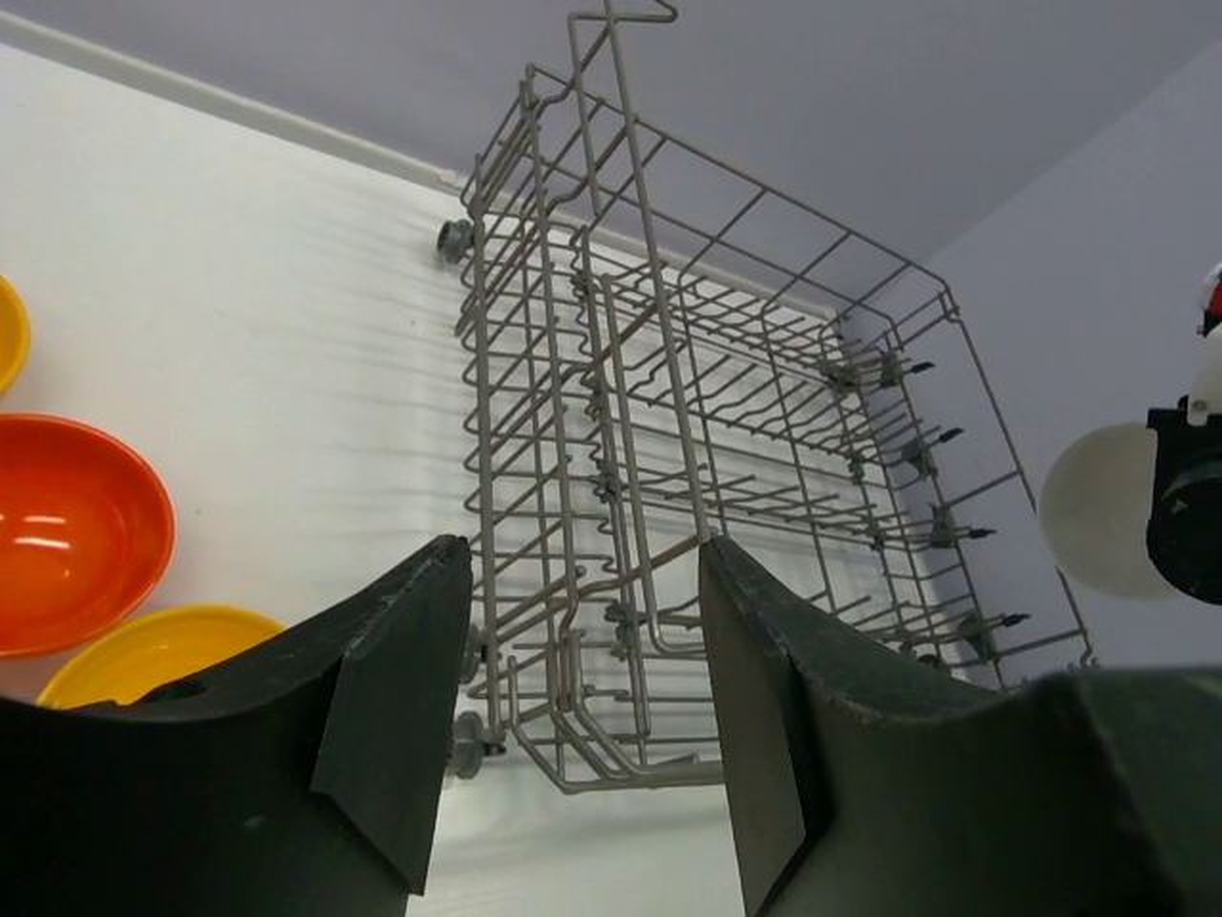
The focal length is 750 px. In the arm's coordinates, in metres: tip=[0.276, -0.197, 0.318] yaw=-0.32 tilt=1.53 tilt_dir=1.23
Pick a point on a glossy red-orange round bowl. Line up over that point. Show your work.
Glossy red-orange round bowl: at (77, 535)
Where the gripper would land: (248, 820)
Offset right in the picture ≈ -0.112 m
Offset up in the picture ≈ 0.104 m
Picture right, in the arm's axes = (cos(yaw), sin(yaw)) = (cos(-0.32), sin(-0.32)) = (0.949, -0.315)
Picture up, in the arm's axes = (-sin(yaw), cos(yaw)) = (0.315, 0.949)
Move = offset right × picture right + offset up × picture up = -0.112 × (0.949, -0.315) + 0.104 × (0.315, 0.949) = (-0.074, 0.134) m
Goal = tip + move = (0.276, -0.197) + (-0.074, 0.134) = (0.202, -0.063) m
Distance to move = √((-0.074)² + 0.134²) = 0.153 m
Lined up before the move (within 0.02 m)? 0.153 ≥ 0.02, so no
